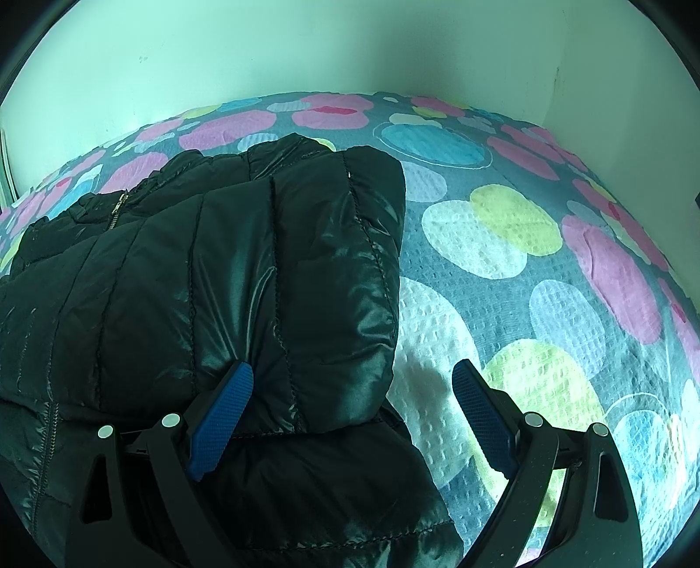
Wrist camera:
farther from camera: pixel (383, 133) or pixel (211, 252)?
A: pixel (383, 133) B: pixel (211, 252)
A: pixel (383, 133)

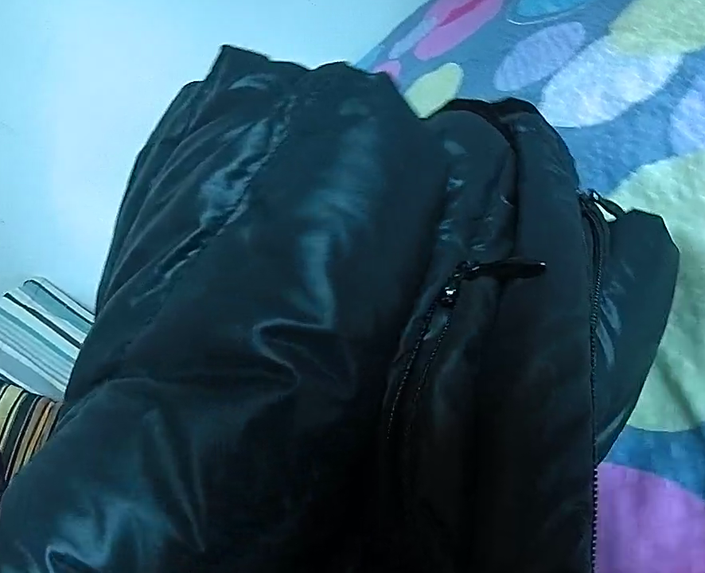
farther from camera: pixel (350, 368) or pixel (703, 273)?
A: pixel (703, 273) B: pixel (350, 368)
A: pixel (703, 273)

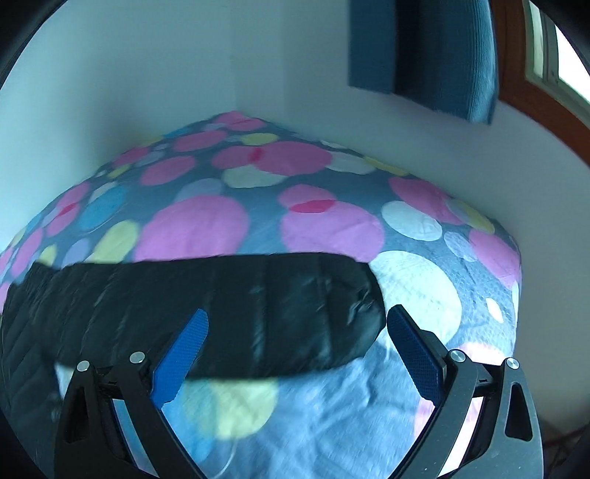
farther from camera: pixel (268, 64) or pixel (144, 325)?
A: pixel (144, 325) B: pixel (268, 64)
B: pixel (268, 64)

